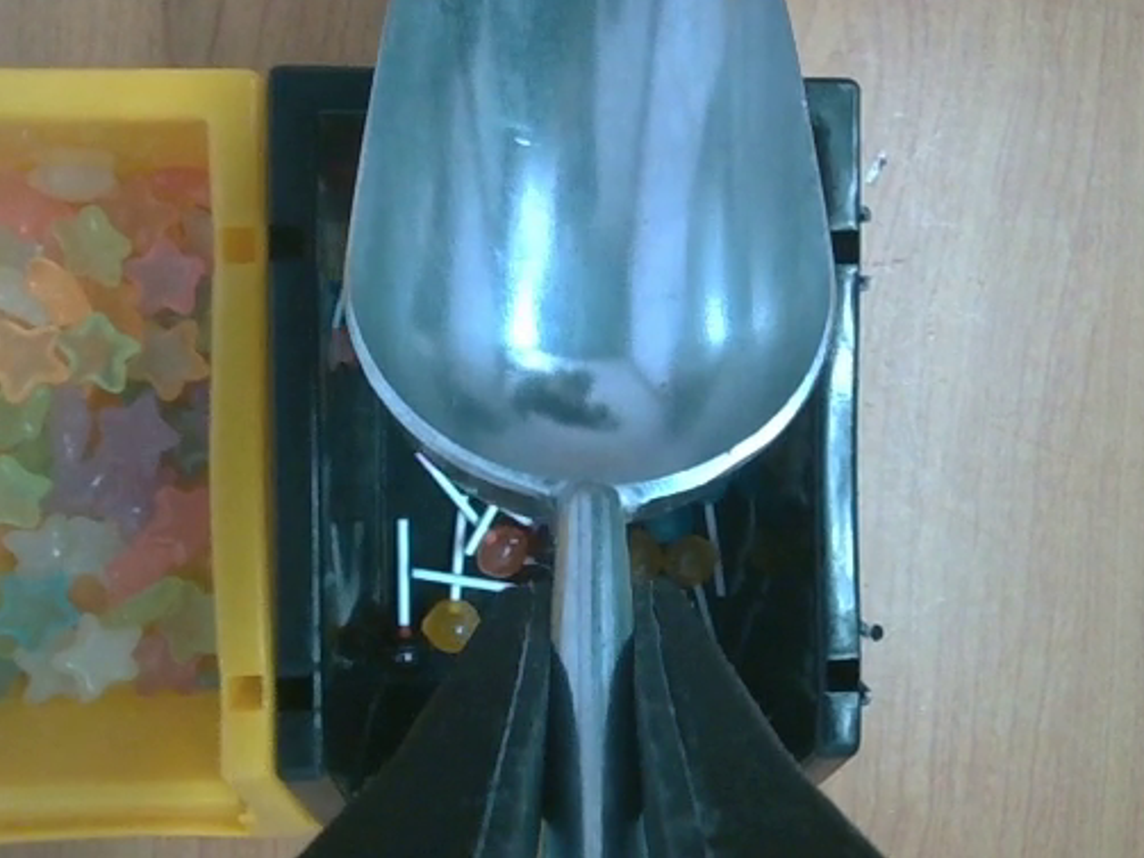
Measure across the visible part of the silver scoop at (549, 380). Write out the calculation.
Actual span ≈ 5.1 cm
Endpoints: (371, 380), (813, 380)
Span in the image = 813 − 371 = 442 px
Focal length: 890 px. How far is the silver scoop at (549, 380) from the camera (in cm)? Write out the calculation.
Distance from the camera = focal length × actual span ÷ span in the image = 890 × 5.1 ÷ 442 = 10.3 cm
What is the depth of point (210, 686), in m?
0.237
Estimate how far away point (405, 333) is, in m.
0.104
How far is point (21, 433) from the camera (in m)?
0.232
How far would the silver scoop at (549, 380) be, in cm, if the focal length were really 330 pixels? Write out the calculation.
Distance from the camera = focal length × actual span ÷ span in the image = 330 × 5.1 ÷ 442 = 3.8 cm
